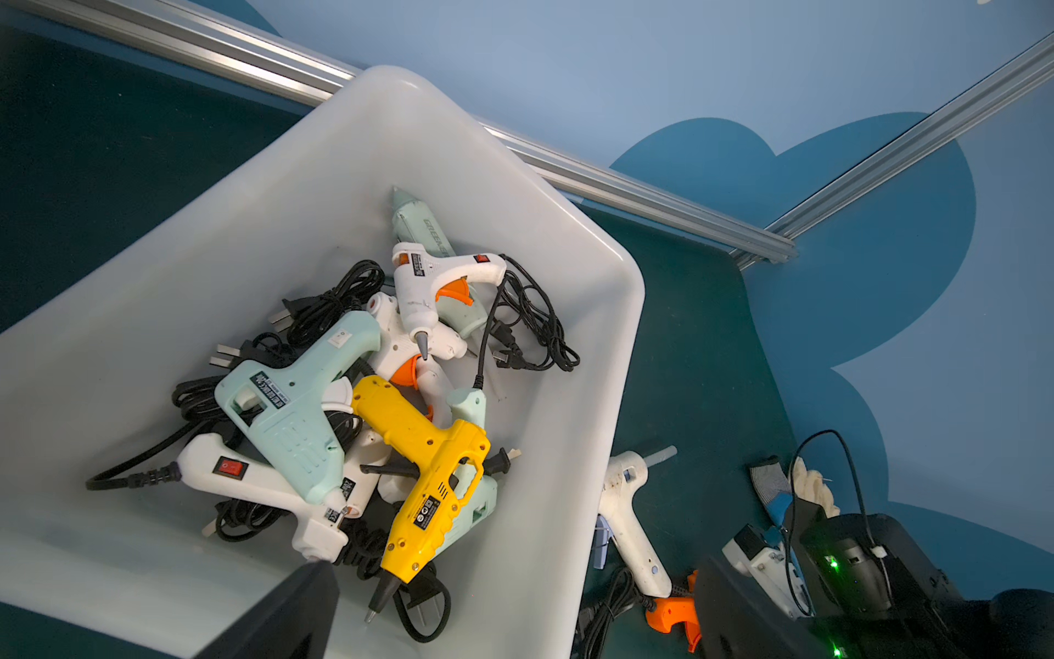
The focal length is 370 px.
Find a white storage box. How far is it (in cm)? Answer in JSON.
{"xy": [107, 559], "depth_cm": 16.1}
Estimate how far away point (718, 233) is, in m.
0.635
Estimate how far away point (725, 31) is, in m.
0.392
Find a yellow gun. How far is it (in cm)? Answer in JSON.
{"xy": [437, 449], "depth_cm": 26.6}
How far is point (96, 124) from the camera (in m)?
0.301
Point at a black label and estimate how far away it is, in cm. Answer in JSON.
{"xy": [261, 380], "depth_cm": 23.6}
